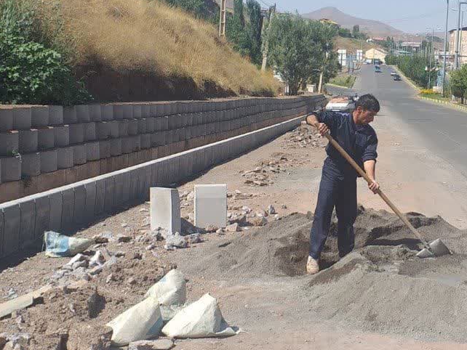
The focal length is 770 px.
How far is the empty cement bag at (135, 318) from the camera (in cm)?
459.4
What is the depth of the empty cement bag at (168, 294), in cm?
516.4
